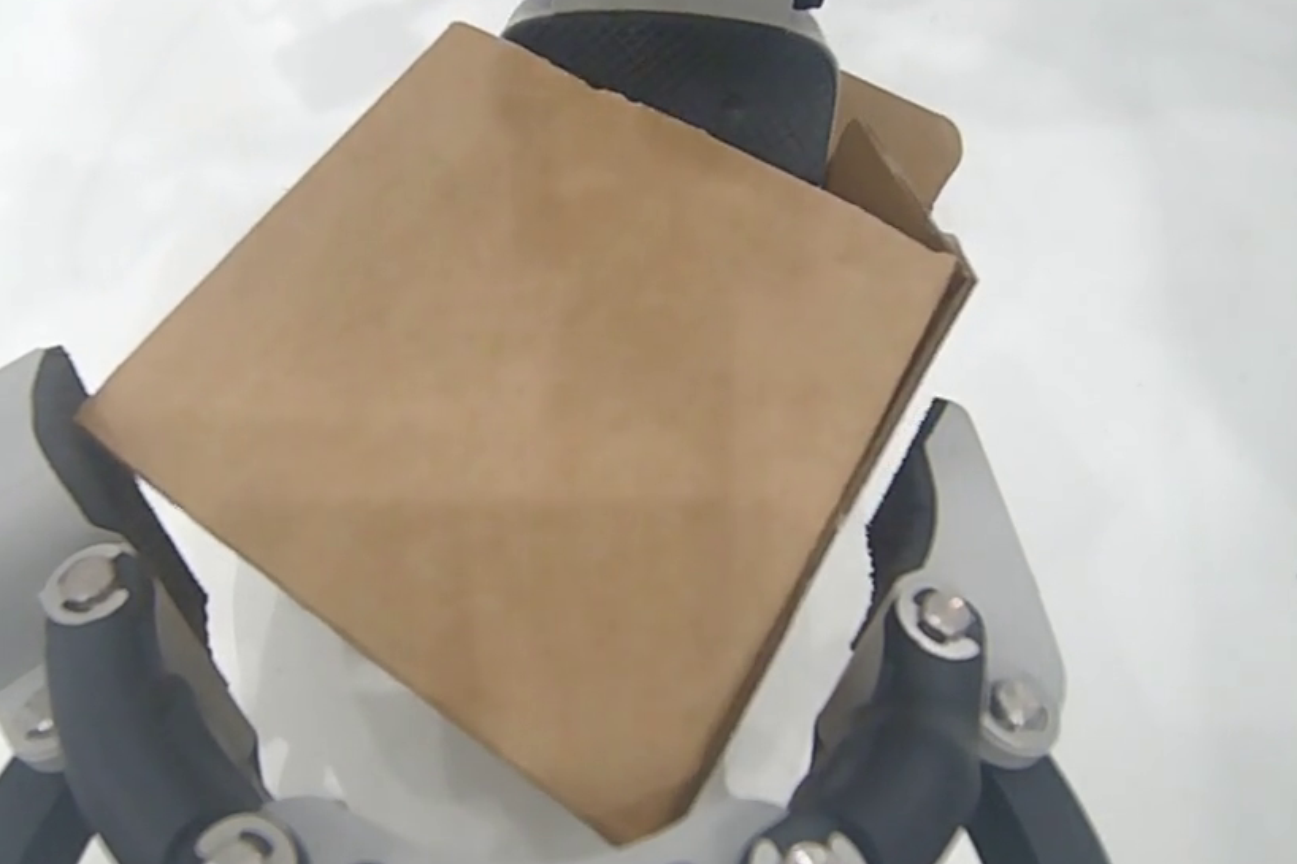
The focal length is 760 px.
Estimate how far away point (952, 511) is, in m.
0.10
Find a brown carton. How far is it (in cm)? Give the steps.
Pixel: (517, 411)
Opposite edges: (300, 181), (809, 569)
Size in the image = sqrt((809 - 300)**2 + (569 - 181)**2) = 640 px
True size ~ 8.4 cm
Distance from the camera = focal length * true size / size in the image = 760 * 8.4 / 640 = 10.0 cm
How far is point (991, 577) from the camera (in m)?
0.09
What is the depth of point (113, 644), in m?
0.07
